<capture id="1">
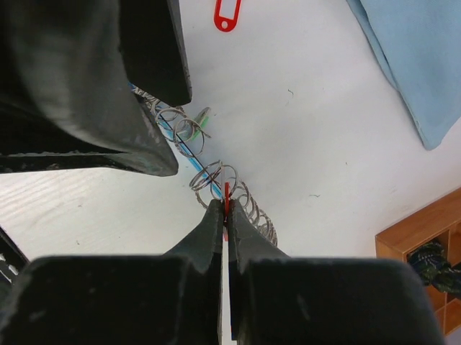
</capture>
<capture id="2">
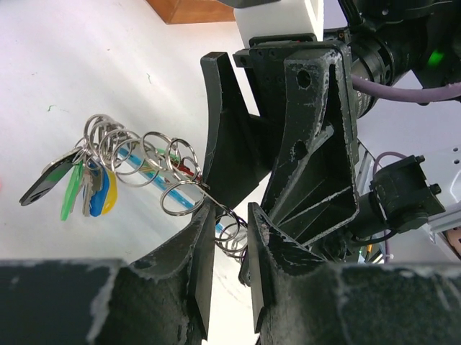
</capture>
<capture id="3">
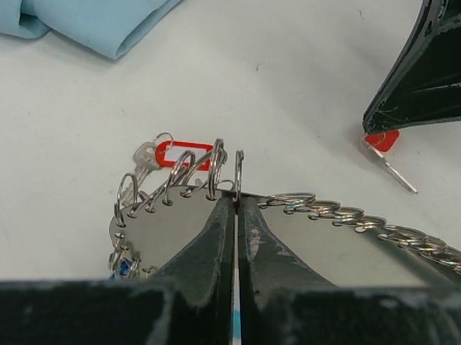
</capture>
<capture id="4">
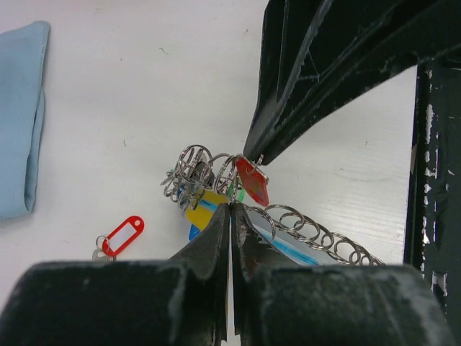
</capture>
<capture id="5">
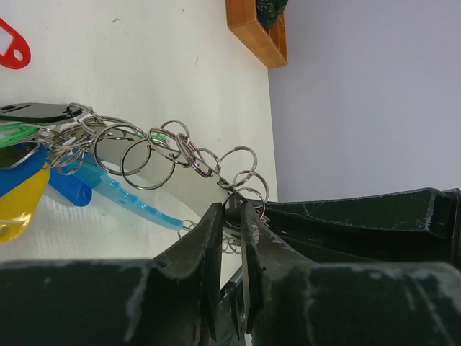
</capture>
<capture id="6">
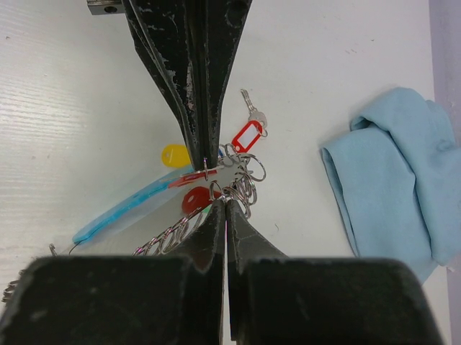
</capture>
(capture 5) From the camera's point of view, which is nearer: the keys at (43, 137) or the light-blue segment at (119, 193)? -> The keys
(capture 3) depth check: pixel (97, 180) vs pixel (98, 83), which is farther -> Pixel (98, 83)
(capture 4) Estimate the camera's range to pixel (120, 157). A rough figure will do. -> 32 cm
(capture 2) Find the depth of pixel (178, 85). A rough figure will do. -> 40 cm
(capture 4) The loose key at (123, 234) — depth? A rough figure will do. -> 28 cm
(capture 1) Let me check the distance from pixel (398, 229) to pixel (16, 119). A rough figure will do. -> 48 cm
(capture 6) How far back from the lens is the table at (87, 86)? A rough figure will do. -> 25 cm
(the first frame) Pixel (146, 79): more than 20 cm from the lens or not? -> No
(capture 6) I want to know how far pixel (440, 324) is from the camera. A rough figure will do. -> 48 cm
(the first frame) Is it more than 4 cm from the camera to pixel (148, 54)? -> Yes
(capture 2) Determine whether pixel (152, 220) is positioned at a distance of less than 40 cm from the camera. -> Yes
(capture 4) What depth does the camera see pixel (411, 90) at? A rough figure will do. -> 31 cm
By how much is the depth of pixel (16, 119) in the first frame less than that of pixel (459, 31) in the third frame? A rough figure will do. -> 14 cm
